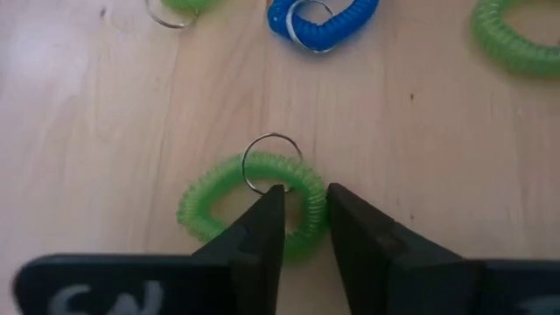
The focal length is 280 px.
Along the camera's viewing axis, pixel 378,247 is 65 millimetres out.
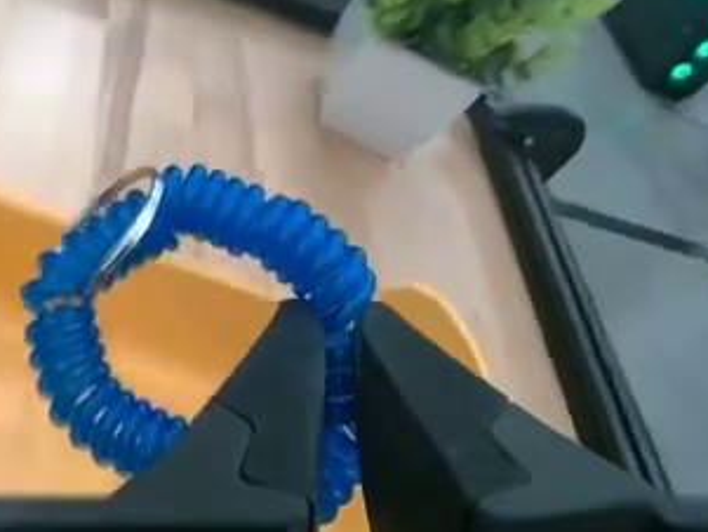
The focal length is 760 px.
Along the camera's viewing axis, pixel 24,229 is 226 millimetres out.
